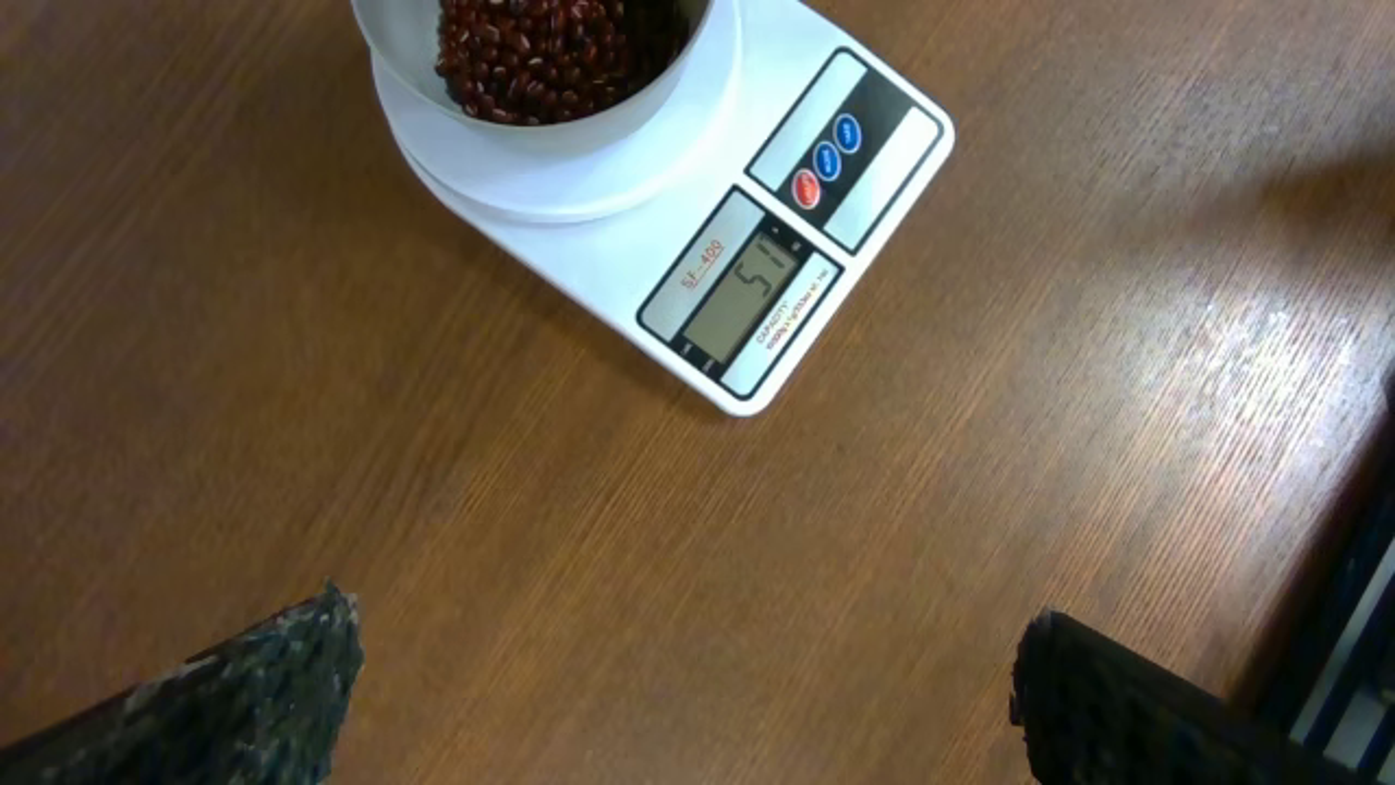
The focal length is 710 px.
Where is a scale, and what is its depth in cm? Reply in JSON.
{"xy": [709, 227], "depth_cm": 28.0}
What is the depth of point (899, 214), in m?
0.29
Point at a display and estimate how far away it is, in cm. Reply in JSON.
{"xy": [757, 275], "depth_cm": 28.2}
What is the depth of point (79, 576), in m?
0.29
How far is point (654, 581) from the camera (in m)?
0.29
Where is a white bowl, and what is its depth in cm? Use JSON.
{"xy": [399, 42], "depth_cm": 24.3}
